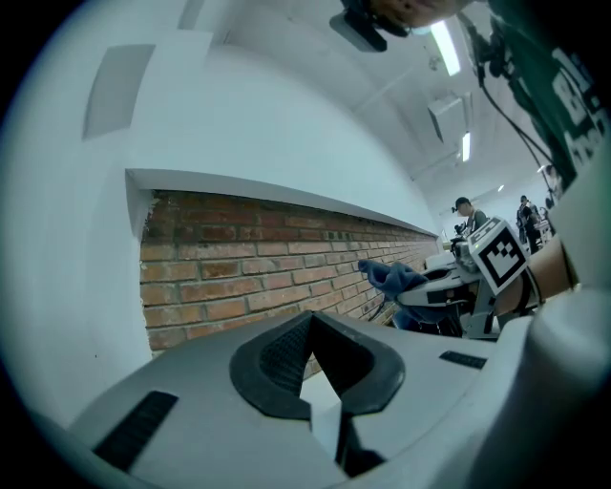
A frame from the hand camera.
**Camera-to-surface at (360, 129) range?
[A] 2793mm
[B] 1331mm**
[B]

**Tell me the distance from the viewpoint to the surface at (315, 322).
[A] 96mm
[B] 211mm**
[A]

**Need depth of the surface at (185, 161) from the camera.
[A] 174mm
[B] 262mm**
[B]

